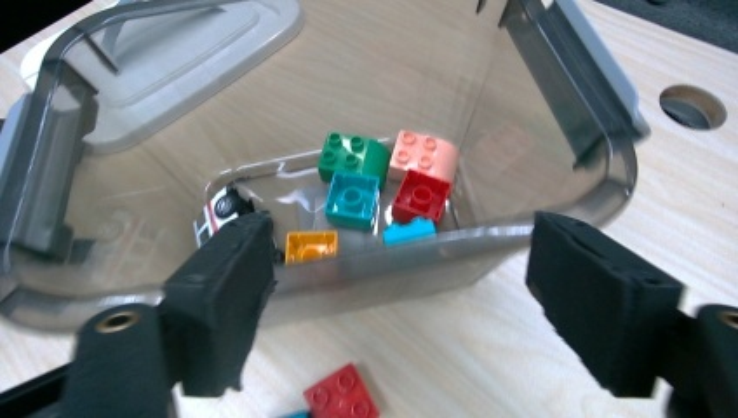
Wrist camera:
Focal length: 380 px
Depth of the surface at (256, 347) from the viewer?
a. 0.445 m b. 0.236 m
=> b
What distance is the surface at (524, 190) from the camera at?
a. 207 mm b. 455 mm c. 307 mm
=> a
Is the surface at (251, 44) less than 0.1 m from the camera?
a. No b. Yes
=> a
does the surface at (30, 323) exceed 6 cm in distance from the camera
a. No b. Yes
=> b
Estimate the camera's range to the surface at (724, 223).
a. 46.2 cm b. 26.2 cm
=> b
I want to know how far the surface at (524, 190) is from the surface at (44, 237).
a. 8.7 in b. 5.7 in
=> a
